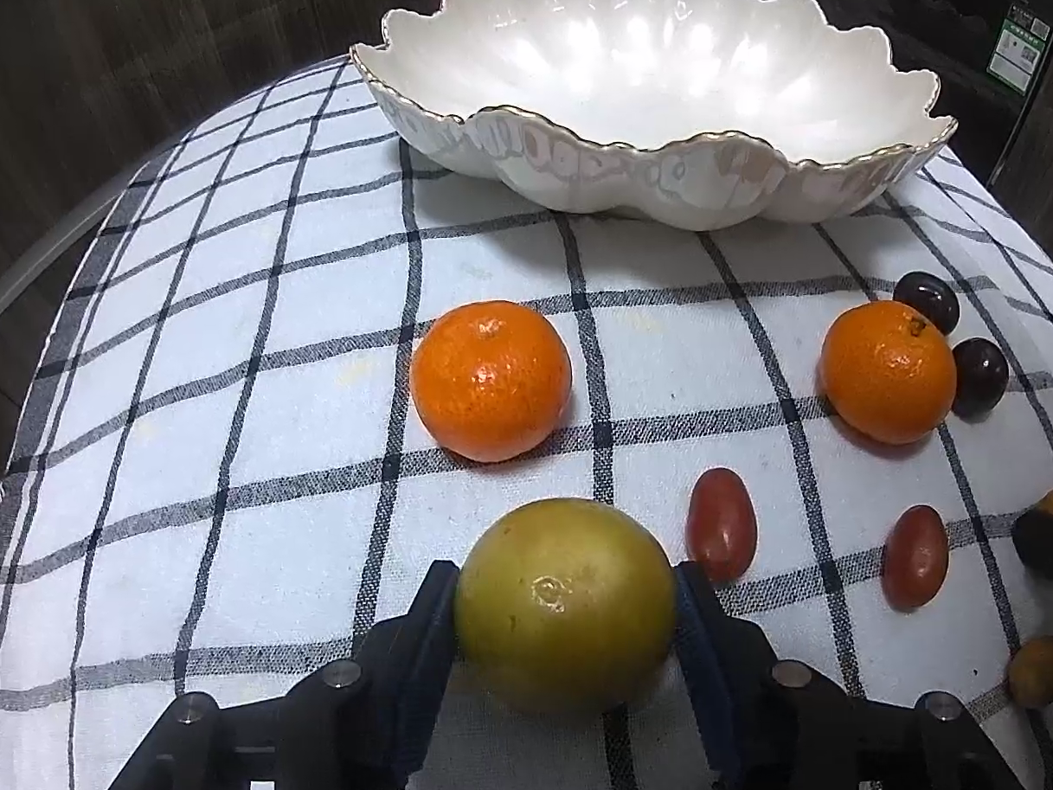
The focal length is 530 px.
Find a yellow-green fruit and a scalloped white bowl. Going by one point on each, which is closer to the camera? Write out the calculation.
Yellow-green fruit: pixel (563, 594), depth ≈ 9.1 cm
Scalloped white bowl: pixel (698, 102), depth ≈ 25.6 cm
Comparison: 9.1 < 25.6
Closer: yellow-green fruit
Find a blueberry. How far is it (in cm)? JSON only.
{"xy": [924, 293], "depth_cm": 15.9}
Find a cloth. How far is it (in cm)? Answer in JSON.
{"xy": [227, 489], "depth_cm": 14.6}
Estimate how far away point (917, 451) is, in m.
0.15
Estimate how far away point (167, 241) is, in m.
0.21
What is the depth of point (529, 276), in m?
0.19
